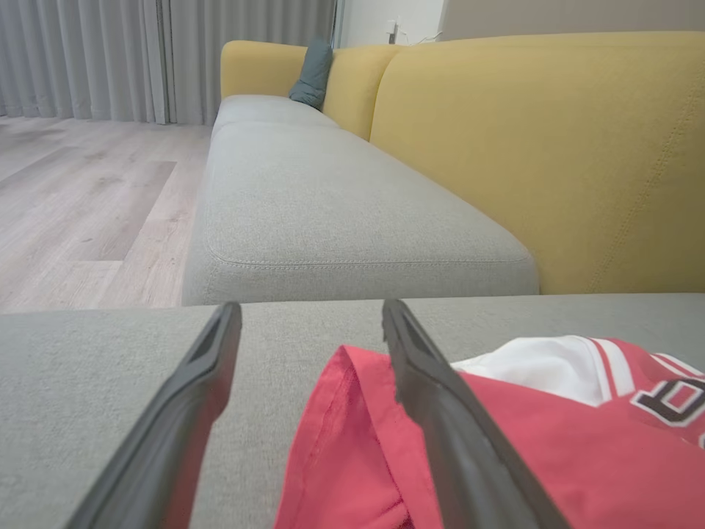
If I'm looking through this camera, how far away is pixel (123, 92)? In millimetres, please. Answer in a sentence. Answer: The distance from the camera to pixel (123, 92) is 2873mm.
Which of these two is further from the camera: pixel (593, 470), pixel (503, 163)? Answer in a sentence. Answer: Between pixel (593, 470) and pixel (503, 163), the greater distance from the camera belongs to pixel (503, 163).
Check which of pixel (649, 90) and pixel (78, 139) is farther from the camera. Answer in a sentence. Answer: Checking pixel (649, 90) against pixel (78, 139), the farther from the camera turns out to be pixel (78, 139).
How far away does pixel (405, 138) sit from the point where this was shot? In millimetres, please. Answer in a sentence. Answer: From the look of it, pixel (405, 138) is 1183mm from the camera.
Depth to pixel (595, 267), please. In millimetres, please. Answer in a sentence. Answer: From where the picture was taken, pixel (595, 267) is about 599mm away.
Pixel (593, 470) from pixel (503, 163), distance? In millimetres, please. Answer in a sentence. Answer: The real-world distance between pixel (593, 470) and pixel (503, 163) is approximately 701mm.
